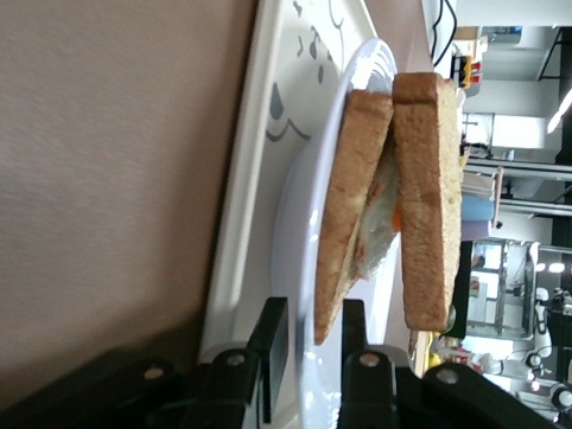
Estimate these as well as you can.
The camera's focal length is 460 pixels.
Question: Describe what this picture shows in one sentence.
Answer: A sideways view from a gripper camera shows two black fingers near slices of bread with a filling between them on a white plate, which sits on a pale patterned tray on a brown table, with a cluttered lab-like room behind.

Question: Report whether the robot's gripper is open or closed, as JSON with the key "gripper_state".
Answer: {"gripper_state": "open"}

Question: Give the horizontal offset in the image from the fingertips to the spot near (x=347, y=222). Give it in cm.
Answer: 1.1 right

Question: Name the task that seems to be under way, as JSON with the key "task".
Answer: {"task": "assembling or handling a sandwich on a plate"}

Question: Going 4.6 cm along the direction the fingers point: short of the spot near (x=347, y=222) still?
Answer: nope

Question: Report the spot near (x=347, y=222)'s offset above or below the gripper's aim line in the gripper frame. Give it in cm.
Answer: 3.9 up

